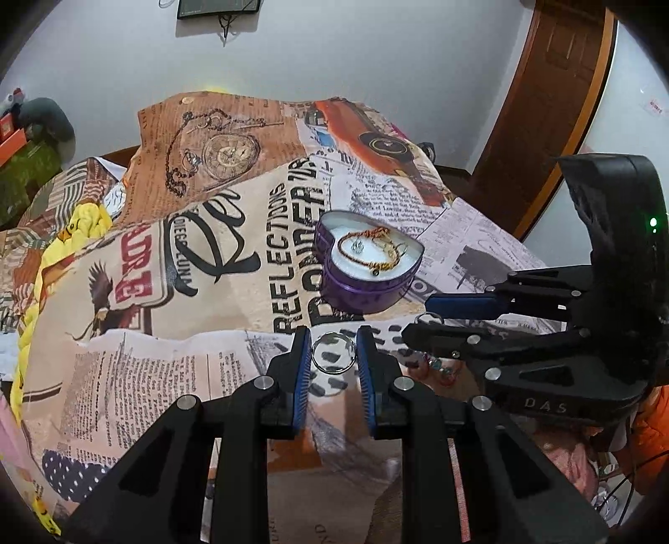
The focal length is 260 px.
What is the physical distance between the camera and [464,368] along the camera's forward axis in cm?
15.7

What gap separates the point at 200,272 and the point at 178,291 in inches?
1.19

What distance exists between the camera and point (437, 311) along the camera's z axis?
0.559 feet

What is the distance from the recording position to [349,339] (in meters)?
0.174

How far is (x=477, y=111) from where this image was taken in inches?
61.25

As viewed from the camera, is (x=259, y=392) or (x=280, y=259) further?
(x=280, y=259)

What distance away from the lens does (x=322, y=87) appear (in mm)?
1189

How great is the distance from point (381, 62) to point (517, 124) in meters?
1.172

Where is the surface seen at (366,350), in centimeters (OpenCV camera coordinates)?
(1.2, 3.3, 10.1)

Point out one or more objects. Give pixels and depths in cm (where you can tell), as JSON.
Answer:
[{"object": "printed bedspread", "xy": [175, 376], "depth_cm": 13.1}, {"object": "plain silver ring", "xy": [333, 352]}]

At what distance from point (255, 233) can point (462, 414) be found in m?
0.240

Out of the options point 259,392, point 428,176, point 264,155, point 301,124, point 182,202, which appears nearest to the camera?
point 259,392

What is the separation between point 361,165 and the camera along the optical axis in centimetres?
47.2

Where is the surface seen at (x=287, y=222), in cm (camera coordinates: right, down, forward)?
(-5.0, -4.9, 26.2)

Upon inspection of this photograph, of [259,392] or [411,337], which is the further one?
[411,337]

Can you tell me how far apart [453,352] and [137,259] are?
0.893 feet

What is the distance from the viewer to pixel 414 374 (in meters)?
0.157

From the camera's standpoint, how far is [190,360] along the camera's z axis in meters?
0.144
